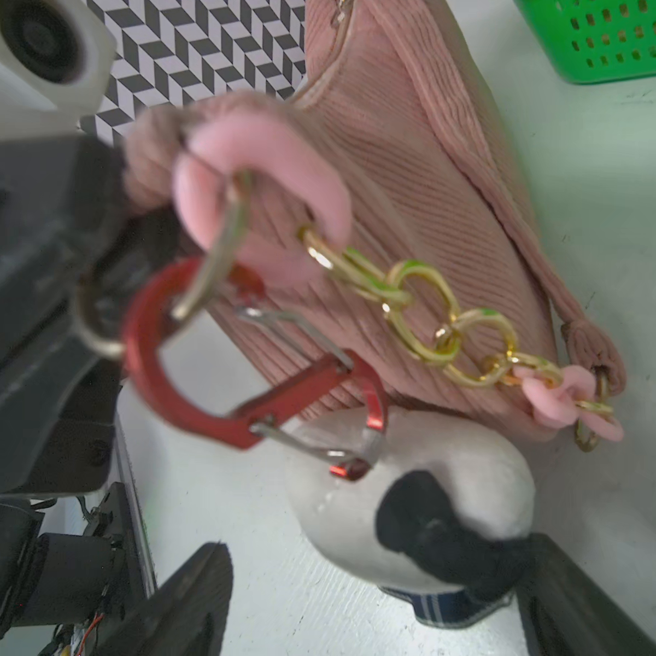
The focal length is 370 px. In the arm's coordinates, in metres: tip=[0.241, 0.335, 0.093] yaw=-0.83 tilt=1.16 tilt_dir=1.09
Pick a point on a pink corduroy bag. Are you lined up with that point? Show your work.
Pink corduroy bag: at (394, 112)
Where the gripper would land if it went straight down: (355, 550)
Error right in the picture ≈ 0.035 m
Error up in the picture ≈ 0.127 m
Picture right, in the arm's axes = (cos(yaw), sin(yaw)) = (cos(-0.83), sin(-0.83)) = (0.675, -0.738)
Picture up, in the arm's axes = (-sin(yaw), cos(yaw)) = (0.738, 0.675)
Move = error right × picture right + error up × picture up = 0.035 × (0.675, -0.738) + 0.127 × (0.738, 0.675) = (0.117, 0.060) m
New position = tip + move = (0.241, 0.335) + (0.117, 0.060) = (0.358, 0.395) m
Distance to move = √(0.117² + 0.060²) = 0.131 m
Lined up (within 0.02 m)? 0.131 ≥ 0.02, so no
